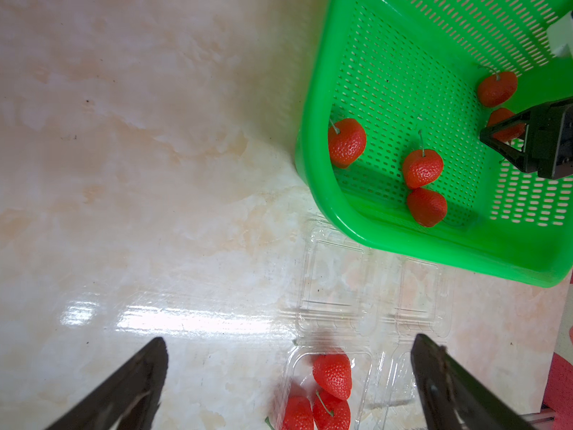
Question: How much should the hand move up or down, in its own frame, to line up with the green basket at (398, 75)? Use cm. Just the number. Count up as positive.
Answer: 9.4

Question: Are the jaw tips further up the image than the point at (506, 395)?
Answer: yes

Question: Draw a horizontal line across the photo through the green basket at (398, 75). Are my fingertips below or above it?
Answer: below

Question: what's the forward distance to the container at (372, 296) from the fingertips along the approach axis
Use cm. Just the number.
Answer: 15.1

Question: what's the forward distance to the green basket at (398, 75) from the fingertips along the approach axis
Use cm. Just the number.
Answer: 24.0

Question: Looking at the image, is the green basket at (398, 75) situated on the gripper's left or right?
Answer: right

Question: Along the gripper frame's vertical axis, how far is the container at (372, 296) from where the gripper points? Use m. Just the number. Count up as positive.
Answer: -0.127

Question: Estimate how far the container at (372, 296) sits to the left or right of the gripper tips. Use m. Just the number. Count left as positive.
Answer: -0.103

